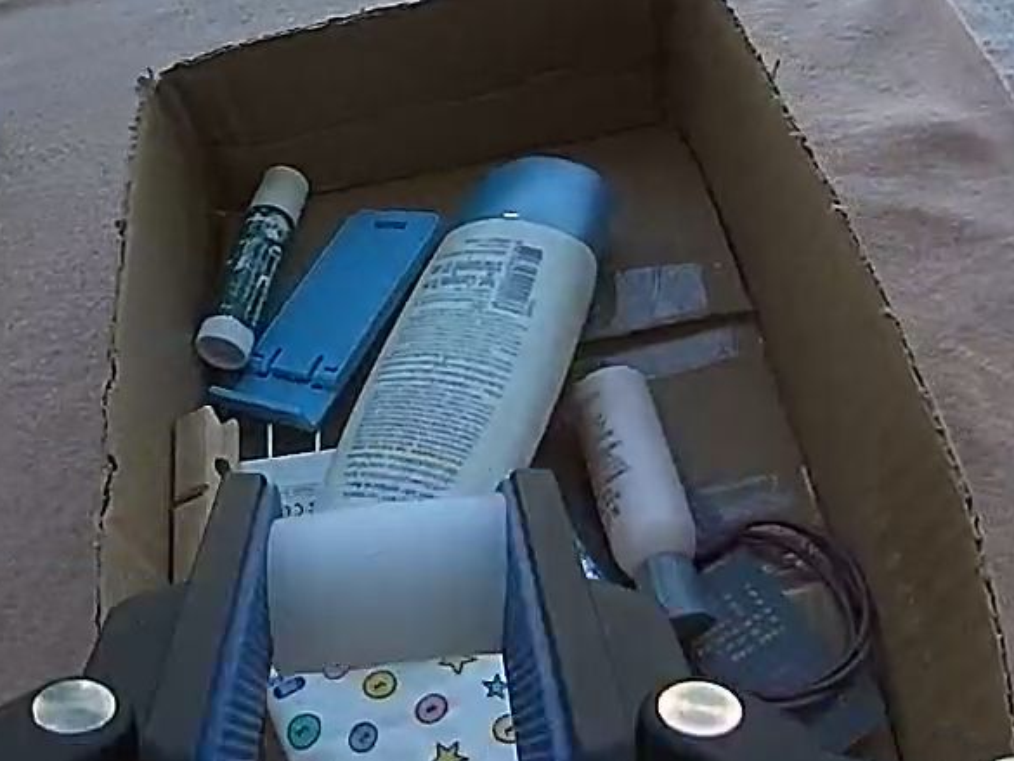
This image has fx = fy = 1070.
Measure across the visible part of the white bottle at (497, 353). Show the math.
True size ≈ 4.4 cm
Opposite edges: (403, 311), (561, 382)
Size in the image = √((561 - 403)² + (382 - 311)²) = 173 px
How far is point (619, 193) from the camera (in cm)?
32.6
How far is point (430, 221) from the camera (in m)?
0.312
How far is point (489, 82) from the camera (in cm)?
33.0
